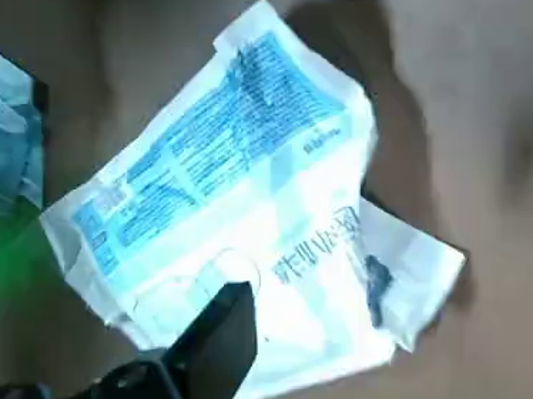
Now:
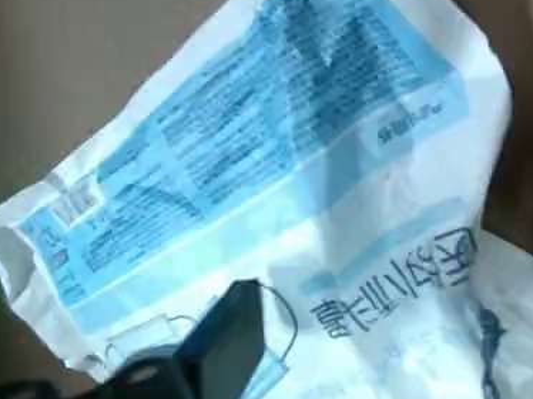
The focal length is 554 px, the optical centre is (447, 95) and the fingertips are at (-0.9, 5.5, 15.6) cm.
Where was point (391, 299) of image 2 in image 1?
[315, 255]
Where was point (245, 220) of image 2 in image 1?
[225, 205]
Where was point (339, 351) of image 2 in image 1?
[286, 292]
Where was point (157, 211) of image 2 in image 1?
[168, 201]
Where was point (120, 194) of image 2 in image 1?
[142, 190]
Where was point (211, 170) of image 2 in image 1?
[202, 172]
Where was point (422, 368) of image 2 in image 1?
[337, 301]
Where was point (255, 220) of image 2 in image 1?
[231, 205]
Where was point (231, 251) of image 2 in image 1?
[216, 227]
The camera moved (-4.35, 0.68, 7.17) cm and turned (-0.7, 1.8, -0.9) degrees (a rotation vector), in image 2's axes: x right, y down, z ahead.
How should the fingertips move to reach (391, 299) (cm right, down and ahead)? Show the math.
Same point in image 1: (315, 255)
Lens distortion: small
Corrected for the turn = (315, 255) rotated by (0.7, -1.8, 0.9) degrees = (294, 247)
Parallax in x = 294 - 391 = -97 px
Pixels from centre = 294 - 447 = -153 px
Depth = (focal length * move right - pixels from centre * move ahead) / parallax = (554 * (-4.35) - (-153) * 7.17) / (-97) = (-2409.9 - (-1097.01)) / (-97) = -1312.89 / (-97) = 13.5 cm
Right of the camera = (x - centre x) * depth / focal length = (391 - 447) * 13.5 / 554 = -1.4 cm
Down from the camera = (y - centre y) * depth / focal length = (299 - 95) * 13.5 / 554 = 5.0 cm
Offset = (right, down, depth) - fingertips = (-1.4, 5.0, 13.5) - (-0.9, 5.5, 15.6) = (-0.5, -0.5, -2.1) cm
If I closed now, would that point be between the fingertips? yes
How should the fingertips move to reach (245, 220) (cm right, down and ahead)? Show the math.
Same point in image 1: (225, 205)
Lens distortion: small
Corrected for the turn = (225, 205) rotated by (0.7, -1.8, 0.9) degrees = (203, 196)
Parallax in x = 203 - 245 = -42 px
Pixels from centre = 203 - 447 = -244 px
Depth = (focal length * move right - pixels from centre * move ahead) / parallax = (554 * (-4.35) - (-244) * 7.17) / (-42) = (-2409.9 - (-1749.48)) / (-42) = -660.42 / (-42) = 15.7 cm
Right of the camera = (x - centre x) * depth / focal length = (245 - 447) * 15.7 / 554 = -5.7 cm
Down from the camera = (y - centre y) * depth / focal length = (220 - 95) * 15.7 / 554 = 3.5 cm
Offset = (right, down, depth) - fingertips = (-5.7, 3.5, 15.7) - (-0.9, 5.5, 15.6) = (-4.8, -2.0, 0.1) cm
If I closed now, would that point be between the fingertips? no
